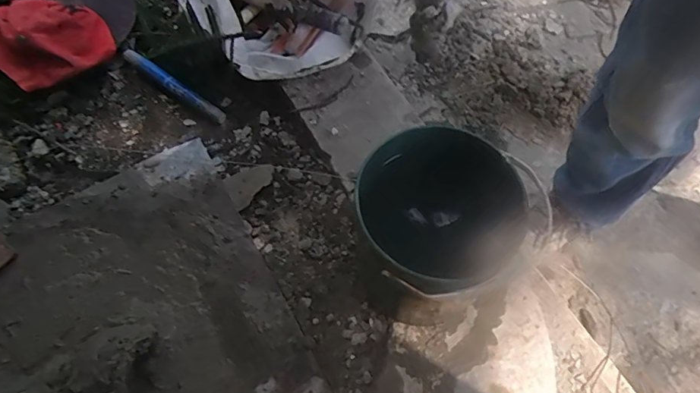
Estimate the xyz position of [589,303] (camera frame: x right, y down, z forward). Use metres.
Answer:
(0.437, 0.194, 0.895)

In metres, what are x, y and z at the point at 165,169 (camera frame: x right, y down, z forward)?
(-0.288, -0.042, 0.769)

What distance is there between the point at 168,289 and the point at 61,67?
16.86 inches

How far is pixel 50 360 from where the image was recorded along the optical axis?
657 millimetres

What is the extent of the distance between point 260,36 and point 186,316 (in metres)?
0.46

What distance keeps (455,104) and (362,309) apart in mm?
593

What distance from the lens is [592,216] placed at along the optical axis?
808mm

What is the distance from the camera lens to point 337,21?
734 millimetres

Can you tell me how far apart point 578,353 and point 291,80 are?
588 mm

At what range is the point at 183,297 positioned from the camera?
2.290 feet

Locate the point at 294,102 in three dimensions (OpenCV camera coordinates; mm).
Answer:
(-90, -154, 800)

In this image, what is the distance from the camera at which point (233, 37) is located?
77.5 cm

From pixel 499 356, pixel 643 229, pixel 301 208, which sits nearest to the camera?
pixel 499 356

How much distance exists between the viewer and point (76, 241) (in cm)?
73.1

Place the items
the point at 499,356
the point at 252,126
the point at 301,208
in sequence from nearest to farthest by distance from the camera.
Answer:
the point at 499,356, the point at 301,208, the point at 252,126

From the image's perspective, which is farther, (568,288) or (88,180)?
(568,288)

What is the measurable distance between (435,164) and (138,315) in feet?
1.48

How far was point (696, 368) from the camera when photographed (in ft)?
2.74

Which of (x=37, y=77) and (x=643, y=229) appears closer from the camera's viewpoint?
(x=37, y=77)

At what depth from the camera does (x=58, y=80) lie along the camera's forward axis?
2.721ft

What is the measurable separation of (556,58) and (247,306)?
0.90 metres

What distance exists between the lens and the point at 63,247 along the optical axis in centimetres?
72.7

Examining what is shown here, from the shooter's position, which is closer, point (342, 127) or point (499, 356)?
point (499, 356)
